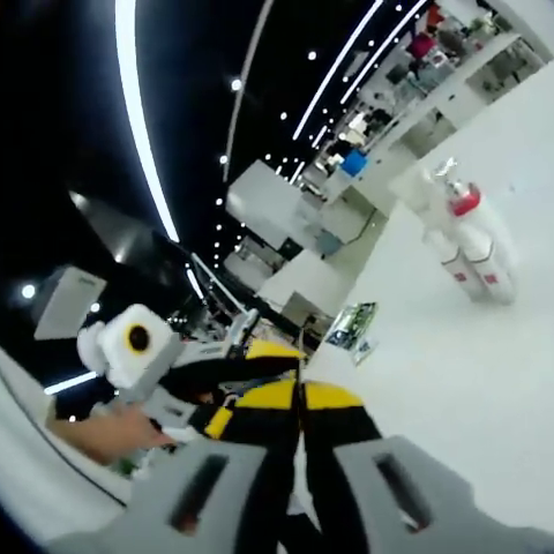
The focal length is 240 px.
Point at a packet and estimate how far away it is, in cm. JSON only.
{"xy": [351, 324], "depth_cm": 54.3}
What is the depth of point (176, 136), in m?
2.41
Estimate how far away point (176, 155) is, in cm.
268.1
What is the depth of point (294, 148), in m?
5.00
